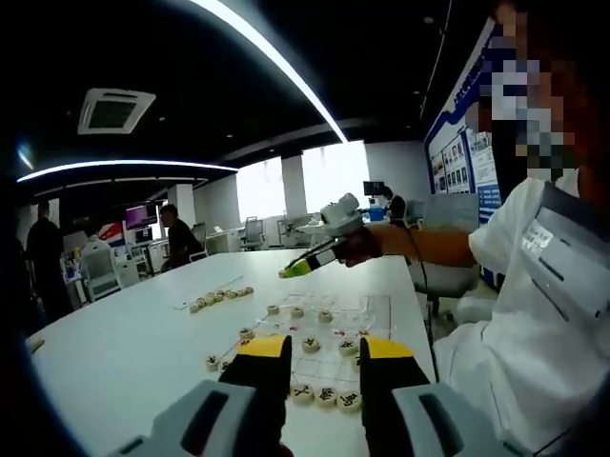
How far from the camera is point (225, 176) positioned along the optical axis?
18.584 feet

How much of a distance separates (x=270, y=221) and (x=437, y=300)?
468.0 centimetres

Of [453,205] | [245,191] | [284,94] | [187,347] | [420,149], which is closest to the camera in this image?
[187,347]

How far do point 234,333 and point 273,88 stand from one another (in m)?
3.273

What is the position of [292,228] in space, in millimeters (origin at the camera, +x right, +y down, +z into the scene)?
(-671, -465, 4802)

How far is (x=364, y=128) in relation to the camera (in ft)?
13.260

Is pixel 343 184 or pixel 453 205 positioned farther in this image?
pixel 343 184

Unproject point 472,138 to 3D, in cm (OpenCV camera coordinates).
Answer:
(187.9, -135.0, 169.9)

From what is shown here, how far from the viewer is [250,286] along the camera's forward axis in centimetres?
59.3

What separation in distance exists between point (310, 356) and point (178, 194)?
6851 mm

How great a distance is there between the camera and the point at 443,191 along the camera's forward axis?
3242mm

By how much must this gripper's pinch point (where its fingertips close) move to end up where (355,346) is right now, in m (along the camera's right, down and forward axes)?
(0.054, 0.092, 0.141)

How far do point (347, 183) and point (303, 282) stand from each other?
14.833 ft

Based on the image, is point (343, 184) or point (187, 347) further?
point (343, 184)

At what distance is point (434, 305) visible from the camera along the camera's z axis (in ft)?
3.892

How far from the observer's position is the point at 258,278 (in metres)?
0.663

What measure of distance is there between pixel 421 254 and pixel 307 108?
3790mm

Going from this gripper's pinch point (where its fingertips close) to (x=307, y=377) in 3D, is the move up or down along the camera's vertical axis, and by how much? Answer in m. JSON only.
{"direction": "down", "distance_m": 0.117}

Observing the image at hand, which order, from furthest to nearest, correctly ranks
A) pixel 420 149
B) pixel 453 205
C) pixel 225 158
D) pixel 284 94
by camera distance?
1. pixel 225 158
2. pixel 420 149
3. pixel 284 94
4. pixel 453 205

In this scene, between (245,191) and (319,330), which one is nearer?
(319,330)

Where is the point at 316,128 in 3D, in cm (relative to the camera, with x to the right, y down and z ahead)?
(-7.4, -262.3, 389.5)

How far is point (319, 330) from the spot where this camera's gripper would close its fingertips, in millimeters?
227

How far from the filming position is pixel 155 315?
0.393 meters

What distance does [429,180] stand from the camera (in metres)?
4.140

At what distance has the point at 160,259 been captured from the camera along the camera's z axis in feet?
13.011

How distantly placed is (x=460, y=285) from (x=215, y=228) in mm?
4737

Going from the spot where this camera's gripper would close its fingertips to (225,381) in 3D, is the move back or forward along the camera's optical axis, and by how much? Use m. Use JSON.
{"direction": "back", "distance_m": 0.064}
